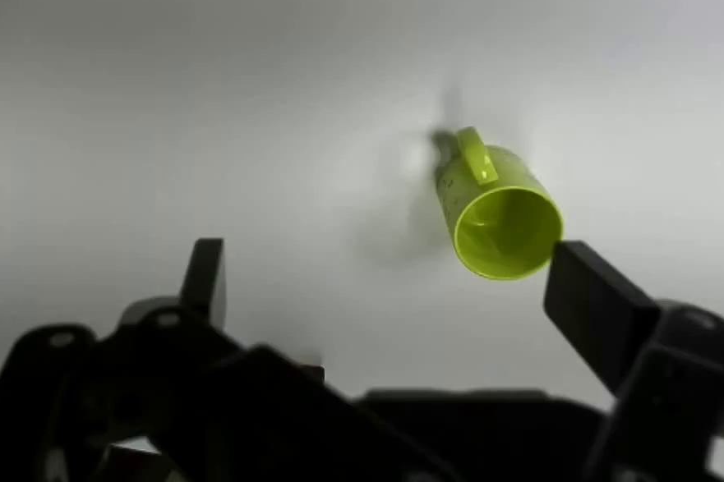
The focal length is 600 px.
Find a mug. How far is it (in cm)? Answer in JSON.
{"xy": [499, 219], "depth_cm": 55.4}
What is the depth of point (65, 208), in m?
0.630
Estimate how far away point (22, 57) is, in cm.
56.5
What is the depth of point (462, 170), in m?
0.517
